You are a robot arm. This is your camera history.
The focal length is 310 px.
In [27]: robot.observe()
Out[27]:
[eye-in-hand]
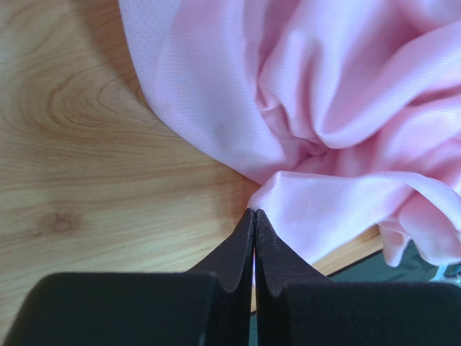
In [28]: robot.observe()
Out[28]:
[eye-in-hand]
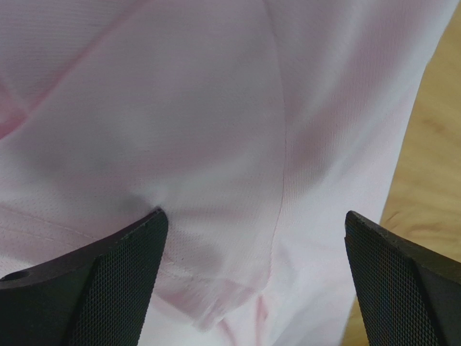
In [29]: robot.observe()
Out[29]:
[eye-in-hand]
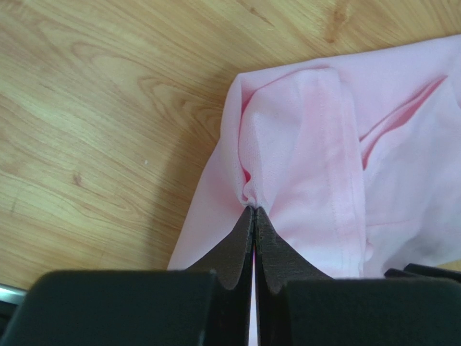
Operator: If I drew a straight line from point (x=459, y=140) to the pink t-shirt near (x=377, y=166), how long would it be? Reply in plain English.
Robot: ~9.4 cm
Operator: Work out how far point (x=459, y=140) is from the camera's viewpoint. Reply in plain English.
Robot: About 28.4 cm.
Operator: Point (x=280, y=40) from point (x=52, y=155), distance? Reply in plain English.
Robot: approx 17.7 cm
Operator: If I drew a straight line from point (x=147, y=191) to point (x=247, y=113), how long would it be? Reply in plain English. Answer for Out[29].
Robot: About 9.3 cm, straight-line.
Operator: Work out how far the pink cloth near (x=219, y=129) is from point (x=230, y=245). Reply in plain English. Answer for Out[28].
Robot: ~7.8 cm
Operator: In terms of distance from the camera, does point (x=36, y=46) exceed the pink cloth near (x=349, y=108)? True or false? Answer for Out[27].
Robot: false
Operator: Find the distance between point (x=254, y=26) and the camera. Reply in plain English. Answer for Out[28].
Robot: The camera is 11.0 cm from point (x=254, y=26).
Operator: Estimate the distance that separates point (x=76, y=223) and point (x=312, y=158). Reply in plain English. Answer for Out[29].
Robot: Roughly 18.0 cm in a straight line.
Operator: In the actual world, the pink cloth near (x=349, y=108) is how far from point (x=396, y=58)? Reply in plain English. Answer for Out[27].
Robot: Somewhere around 3.2 cm.
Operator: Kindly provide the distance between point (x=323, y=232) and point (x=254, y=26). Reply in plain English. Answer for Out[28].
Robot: Straight line: 14.3 cm.
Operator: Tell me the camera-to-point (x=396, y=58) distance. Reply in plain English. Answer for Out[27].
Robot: Depth: 13.9 cm.
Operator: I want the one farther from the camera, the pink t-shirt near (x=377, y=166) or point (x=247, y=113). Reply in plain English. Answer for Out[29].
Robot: My answer is the pink t-shirt near (x=377, y=166).
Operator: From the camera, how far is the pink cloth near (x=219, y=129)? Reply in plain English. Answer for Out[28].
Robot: It's roughly 13.2 cm from the lens.
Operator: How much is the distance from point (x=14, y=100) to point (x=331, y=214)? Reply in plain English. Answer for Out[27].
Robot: I'd say 14.7 cm.
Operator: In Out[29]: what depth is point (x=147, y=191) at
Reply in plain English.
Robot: I'd say 23.3 cm.
